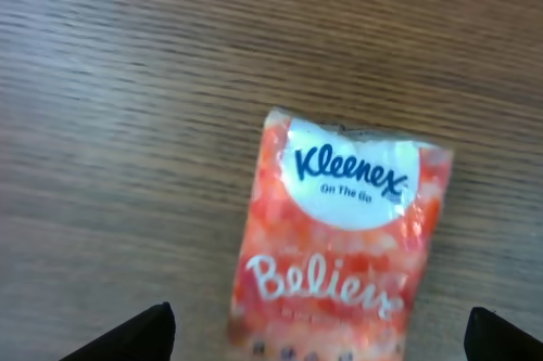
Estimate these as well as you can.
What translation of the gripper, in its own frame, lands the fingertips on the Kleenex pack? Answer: 0.005 metres right, 0.020 metres up, 0.008 metres forward
